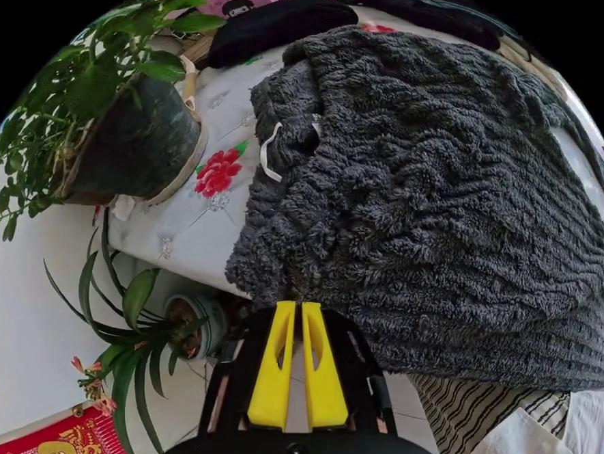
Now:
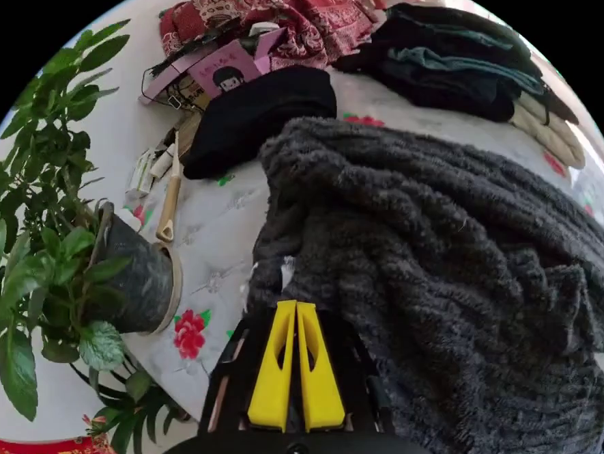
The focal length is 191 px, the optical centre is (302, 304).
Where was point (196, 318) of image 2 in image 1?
[229, 154]
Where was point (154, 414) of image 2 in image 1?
[158, 355]
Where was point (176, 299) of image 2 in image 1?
[201, 149]
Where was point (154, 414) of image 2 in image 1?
[158, 354]
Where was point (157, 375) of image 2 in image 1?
[167, 246]
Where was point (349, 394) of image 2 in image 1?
on the gripper
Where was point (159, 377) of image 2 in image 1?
[170, 247]
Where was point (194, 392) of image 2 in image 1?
[223, 230]
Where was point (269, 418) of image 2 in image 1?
on the gripper
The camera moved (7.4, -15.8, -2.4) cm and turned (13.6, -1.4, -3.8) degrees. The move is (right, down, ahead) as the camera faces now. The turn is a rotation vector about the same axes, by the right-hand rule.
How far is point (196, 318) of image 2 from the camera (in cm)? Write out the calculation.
Same point in image 1: (229, 154)
Lens distortion: too large to triangulate
Depth ≈ 24.1 cm
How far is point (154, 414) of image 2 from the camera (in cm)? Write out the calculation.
Same point in image 1: (158, 354)
Lens distortion: too large to triangulate
Depth ≈ 49.0 cm
